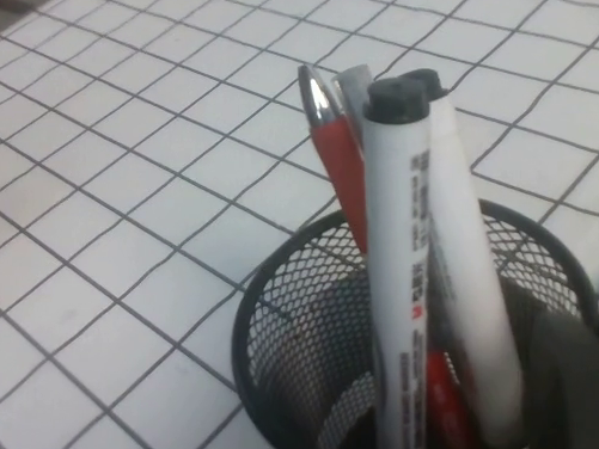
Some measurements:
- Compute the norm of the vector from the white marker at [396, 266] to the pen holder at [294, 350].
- 5.7 centimeters.
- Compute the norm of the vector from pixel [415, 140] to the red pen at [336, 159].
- 3.9 centimeters.
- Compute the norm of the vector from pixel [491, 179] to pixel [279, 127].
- 13.5 centimeters.
